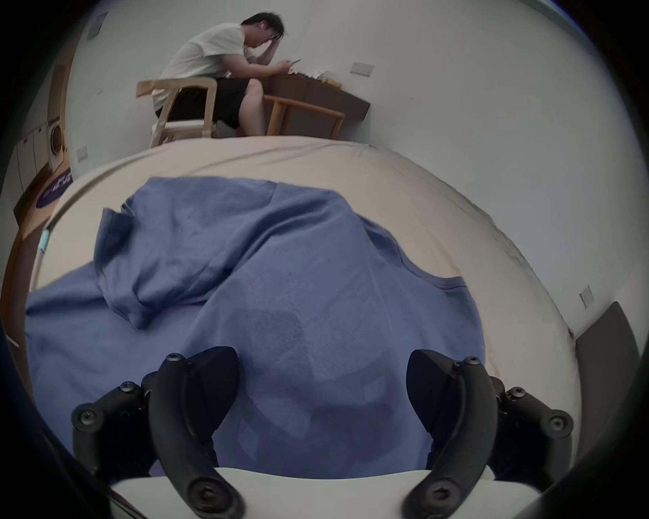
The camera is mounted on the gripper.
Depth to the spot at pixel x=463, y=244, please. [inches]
16 in

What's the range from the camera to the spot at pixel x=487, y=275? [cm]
35 cm

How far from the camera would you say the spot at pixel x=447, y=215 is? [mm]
511 mm

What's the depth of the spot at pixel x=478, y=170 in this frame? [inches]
30 in

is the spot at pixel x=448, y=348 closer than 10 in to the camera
yes

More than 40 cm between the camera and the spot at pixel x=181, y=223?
no

